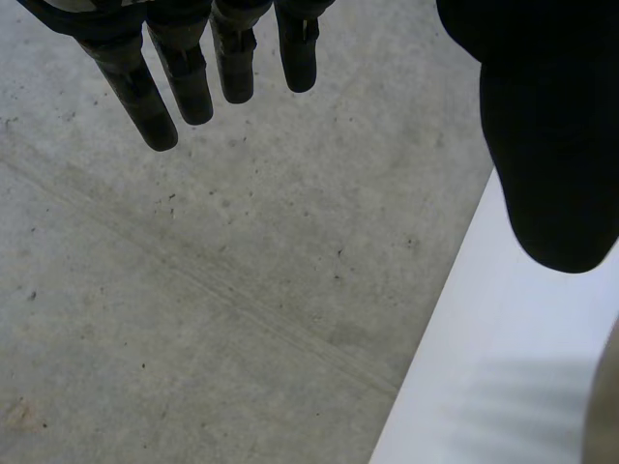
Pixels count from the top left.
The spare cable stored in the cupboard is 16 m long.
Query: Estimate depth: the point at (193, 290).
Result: Roughly 0.53 meters.
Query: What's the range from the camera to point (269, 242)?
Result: Roughly 0.57 meters.
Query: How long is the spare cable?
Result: The spare cable is 16 m long.
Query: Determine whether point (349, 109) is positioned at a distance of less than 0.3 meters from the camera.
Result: no
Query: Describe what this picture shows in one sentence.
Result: Dark robotic fingers reach in from the top of the view above a speckled grey surface, with a smooth white surface on the right.
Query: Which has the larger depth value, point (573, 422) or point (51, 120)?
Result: Point (51, 120), I'd say.
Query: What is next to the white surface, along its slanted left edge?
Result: A speckled grey surface
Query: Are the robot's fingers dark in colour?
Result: Yes, the fingers are dark.
